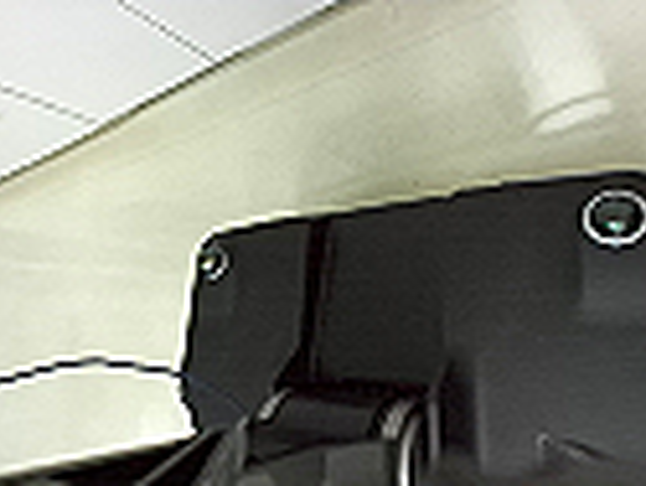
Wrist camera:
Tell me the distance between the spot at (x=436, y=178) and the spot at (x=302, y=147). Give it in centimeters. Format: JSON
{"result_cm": 32}
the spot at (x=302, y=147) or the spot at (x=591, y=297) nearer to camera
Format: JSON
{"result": "spot at (x=591, y=297)"}
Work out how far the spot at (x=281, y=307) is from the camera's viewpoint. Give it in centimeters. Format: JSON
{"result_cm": 66}
